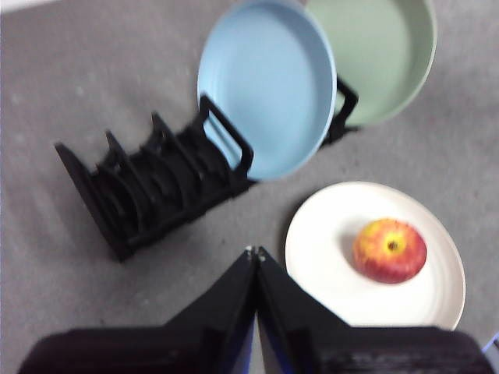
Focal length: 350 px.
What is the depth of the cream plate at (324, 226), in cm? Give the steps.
Actual size ≈ 19.7 cm
Edges: (285, 251), (459, 257)
Size in pixels = √((459 − 285)² + (257 − 251)²) = 174 px
Depth = focal length × actual size ÷ size in pixels = 350 × 19.7 ÷ 174 = 39.6 cm
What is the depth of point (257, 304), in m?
0.114
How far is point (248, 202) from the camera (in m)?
0.445
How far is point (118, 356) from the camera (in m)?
0.052
